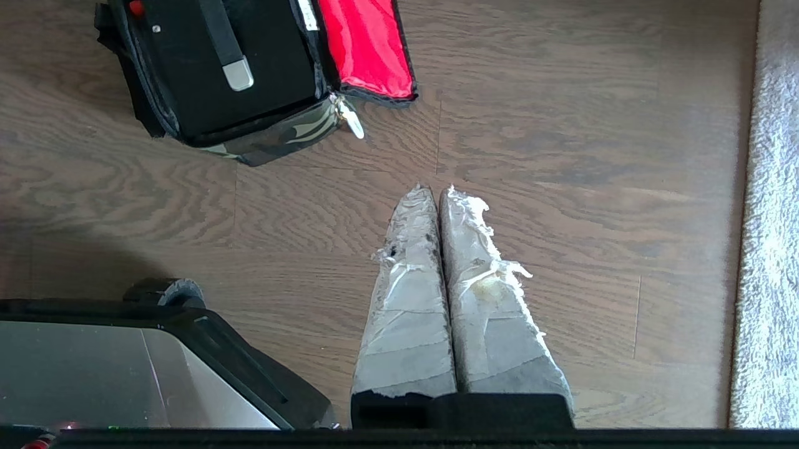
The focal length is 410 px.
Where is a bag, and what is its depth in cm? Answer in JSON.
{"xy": [245, 69], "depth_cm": 45.2}
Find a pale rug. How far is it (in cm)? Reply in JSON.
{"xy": [764, 403], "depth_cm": 60.1}
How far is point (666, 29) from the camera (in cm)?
58.4
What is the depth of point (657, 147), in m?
0.59
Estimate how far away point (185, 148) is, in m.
0.60
